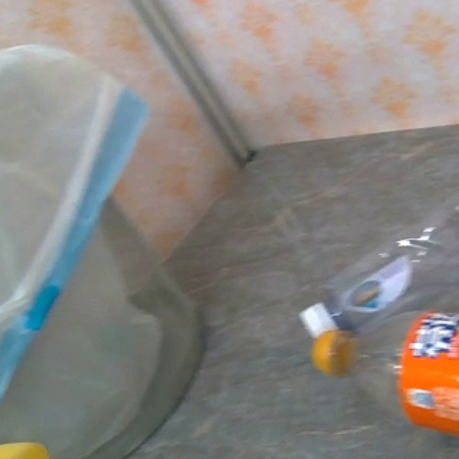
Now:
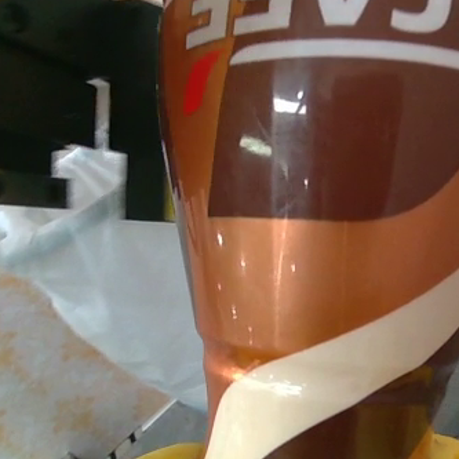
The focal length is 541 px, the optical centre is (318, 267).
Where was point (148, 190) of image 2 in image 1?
out of view
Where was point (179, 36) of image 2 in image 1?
out of view
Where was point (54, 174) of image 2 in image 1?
out of view
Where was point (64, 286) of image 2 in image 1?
out of view
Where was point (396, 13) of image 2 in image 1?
out of view
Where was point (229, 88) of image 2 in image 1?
out of view
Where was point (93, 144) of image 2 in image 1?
out of view
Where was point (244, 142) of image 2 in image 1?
out of view
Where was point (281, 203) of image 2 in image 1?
out of view
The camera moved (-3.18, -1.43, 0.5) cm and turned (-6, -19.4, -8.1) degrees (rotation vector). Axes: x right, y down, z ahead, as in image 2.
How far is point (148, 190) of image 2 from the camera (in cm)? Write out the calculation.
Same point in image 1: out of view, so can't triangulate
Estimated depth ≈ 15.4 cm
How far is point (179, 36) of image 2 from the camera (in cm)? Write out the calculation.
Same point in image 1: out of view, so can't triangulate
Estimated depth ≈ 6.8 cm
